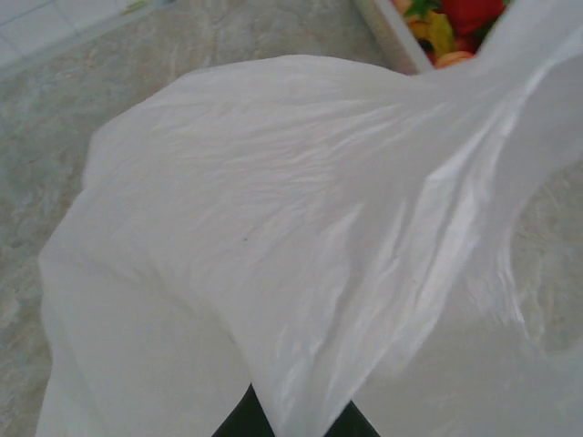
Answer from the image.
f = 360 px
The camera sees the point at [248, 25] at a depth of 47.9 cm.
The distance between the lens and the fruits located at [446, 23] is 34.9 cm.
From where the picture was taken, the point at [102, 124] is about 43.9 cm away.
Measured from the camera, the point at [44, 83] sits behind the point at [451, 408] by 17.1 cm.
